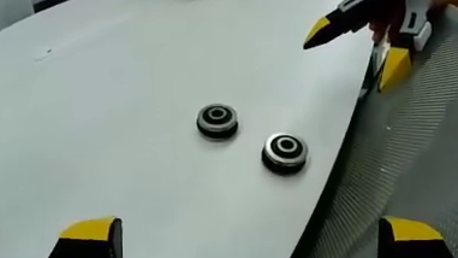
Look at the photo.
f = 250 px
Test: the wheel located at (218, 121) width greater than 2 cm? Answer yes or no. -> Yes
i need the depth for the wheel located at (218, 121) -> 25.9 cm
